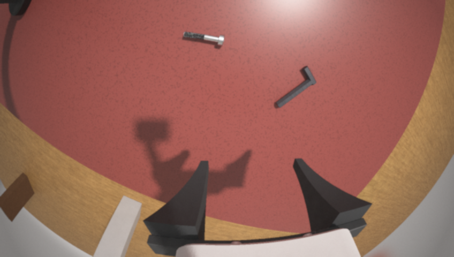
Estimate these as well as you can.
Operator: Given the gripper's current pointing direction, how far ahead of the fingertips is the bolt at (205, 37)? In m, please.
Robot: 0.069 m more.
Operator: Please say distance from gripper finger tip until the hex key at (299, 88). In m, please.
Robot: 0.100 m.
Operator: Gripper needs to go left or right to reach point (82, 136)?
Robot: Left, I think.
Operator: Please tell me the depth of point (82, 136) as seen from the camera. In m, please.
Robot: The depth is 0.208 m.
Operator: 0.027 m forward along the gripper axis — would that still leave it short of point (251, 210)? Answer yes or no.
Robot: yes
